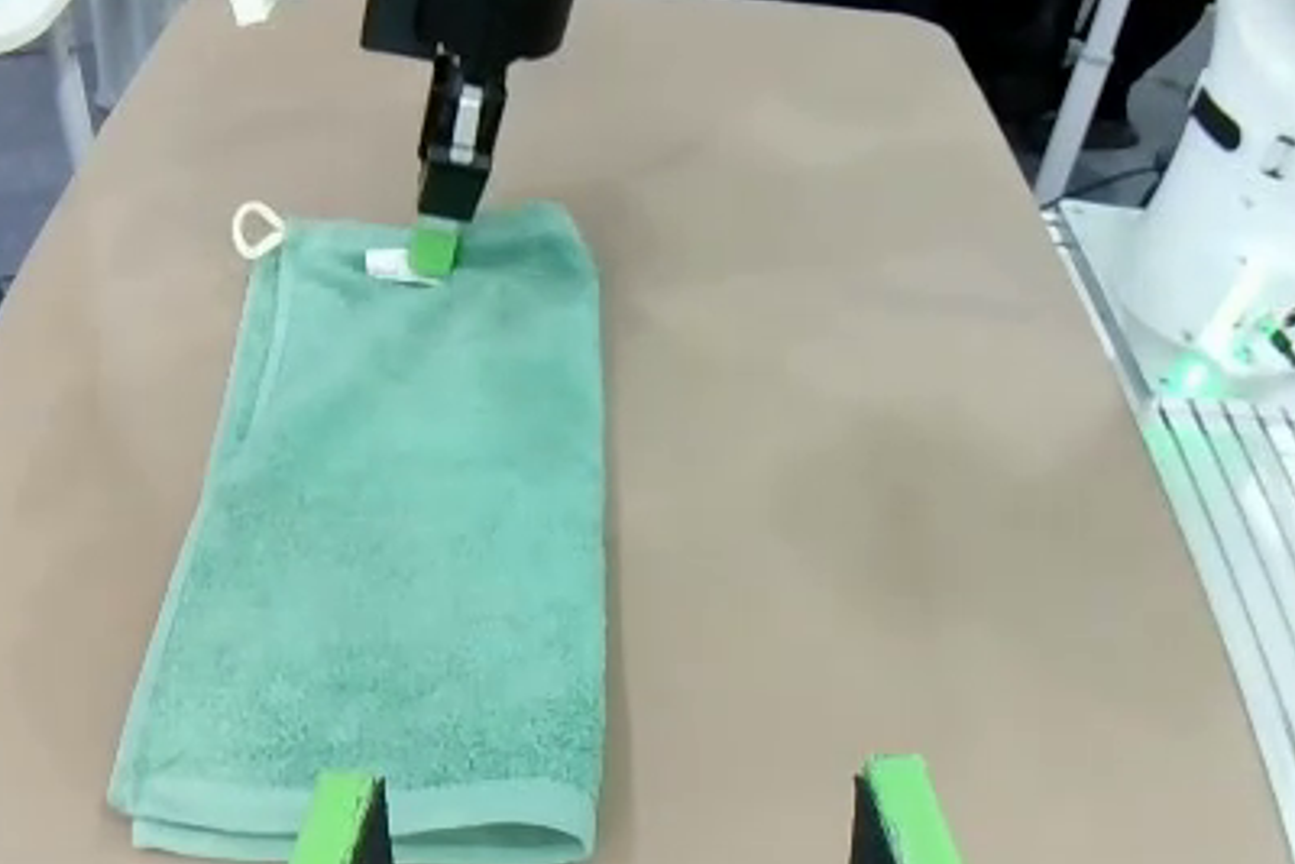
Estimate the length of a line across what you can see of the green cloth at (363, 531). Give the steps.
True size ≈ 17.3 cm
Edges: (193, 526), (601, 538)
Size in the image = √((601 - 193)² + (538 - 526)²) = 408 px
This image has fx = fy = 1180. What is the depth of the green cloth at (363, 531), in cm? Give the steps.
Distance = focal length × true size / size in the image = 1180 × 17.3 / 408 = 50.0 cm
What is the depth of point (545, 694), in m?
0.438
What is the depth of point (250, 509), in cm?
48.6
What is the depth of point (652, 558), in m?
0.488
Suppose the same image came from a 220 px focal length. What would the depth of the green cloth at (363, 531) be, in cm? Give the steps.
Distance = focal length × true size / size in the image = 220 × 17.3 / 408 = 9.3 cm
